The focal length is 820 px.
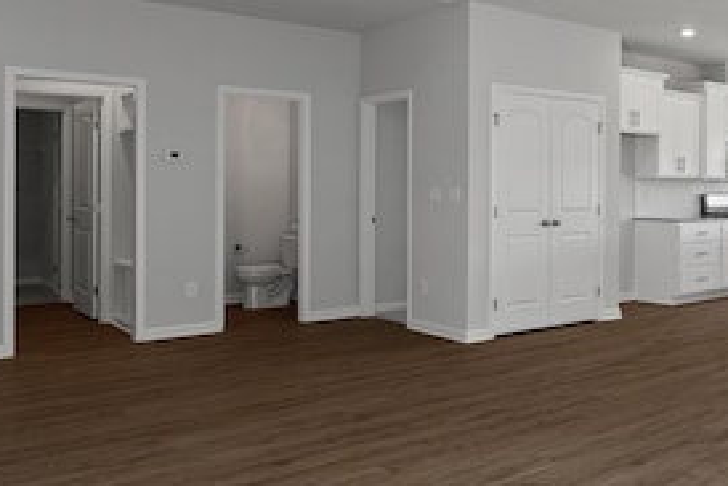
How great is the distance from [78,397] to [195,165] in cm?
245

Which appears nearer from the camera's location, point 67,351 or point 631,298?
point 67,351

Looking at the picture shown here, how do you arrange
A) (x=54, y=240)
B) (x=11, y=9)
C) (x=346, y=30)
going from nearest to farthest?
1. (x=11, y=9)
2. (x=346, y=30)
3. (x=54, y=240)

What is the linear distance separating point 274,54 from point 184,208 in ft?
5.08

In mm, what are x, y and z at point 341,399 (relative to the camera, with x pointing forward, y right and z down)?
(4983, -91, 909)

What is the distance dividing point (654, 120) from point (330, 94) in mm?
3334

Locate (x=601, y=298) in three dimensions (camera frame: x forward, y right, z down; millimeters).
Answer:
(7287, 2194, 519)

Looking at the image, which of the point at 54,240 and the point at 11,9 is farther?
the point at 54,240

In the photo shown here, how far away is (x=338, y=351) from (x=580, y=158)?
270cm

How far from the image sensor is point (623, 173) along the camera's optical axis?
8558 mm

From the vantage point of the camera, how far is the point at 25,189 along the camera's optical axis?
1076 centimetres

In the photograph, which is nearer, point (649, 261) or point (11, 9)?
point (11, 9)

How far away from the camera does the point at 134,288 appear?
23.6 ft

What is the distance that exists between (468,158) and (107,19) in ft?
9.75

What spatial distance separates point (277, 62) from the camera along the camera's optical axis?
752cm

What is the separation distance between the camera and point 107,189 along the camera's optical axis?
795 centimetres

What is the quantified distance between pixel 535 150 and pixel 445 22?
1291 mm

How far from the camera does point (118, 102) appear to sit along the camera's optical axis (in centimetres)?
772

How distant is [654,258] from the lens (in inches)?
325

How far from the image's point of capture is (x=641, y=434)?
3971 millimetres

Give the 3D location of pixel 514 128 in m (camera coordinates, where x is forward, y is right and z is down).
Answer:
(6.64, 1.25, -0.95)

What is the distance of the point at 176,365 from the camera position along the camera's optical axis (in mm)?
6190

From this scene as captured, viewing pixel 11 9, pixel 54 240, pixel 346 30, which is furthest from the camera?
pixel 54 240
